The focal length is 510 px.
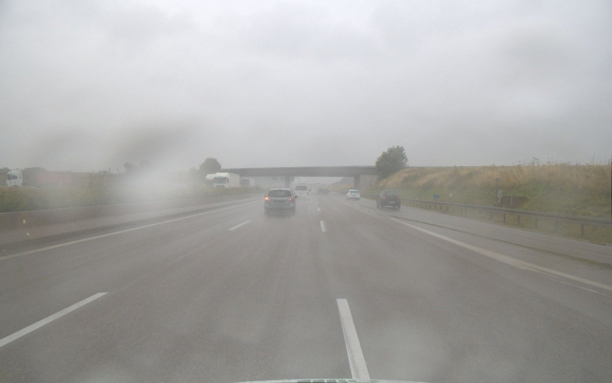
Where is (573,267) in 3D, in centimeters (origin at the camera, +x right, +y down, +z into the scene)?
(547, 157, 1071)

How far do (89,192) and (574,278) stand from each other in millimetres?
17384

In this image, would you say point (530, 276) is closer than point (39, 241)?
Yes

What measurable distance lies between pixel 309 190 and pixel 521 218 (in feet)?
118

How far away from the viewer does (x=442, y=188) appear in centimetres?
5877

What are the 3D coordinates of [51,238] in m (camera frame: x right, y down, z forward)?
(-7.63, 1.41, 15.13)

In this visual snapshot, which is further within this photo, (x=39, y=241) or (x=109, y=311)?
(x=39, y=241)

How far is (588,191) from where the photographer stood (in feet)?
94.6

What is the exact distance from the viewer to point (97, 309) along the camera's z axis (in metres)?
6.29

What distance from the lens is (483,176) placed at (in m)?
49.3

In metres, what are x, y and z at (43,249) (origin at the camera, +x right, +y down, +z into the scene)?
(-6.67, 1.46, 12.82)

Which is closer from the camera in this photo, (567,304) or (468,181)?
(567,304)

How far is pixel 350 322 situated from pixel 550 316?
2482 mm

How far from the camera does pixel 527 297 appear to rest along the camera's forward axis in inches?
288

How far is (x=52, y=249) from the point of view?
1294 cm

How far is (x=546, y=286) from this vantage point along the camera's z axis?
27.2 ft

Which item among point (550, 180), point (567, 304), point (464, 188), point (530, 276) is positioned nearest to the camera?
point (567, 304)

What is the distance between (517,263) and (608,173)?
21910mm

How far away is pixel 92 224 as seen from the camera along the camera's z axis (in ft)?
59.4

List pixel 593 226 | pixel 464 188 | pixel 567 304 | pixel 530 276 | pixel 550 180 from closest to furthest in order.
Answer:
pixel 567 304 → pixel 530 276 → pixel 593 226 → pixel 550 180 → pixel 464 188

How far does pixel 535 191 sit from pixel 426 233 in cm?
2040

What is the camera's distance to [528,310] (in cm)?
653

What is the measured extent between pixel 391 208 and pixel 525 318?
120ft
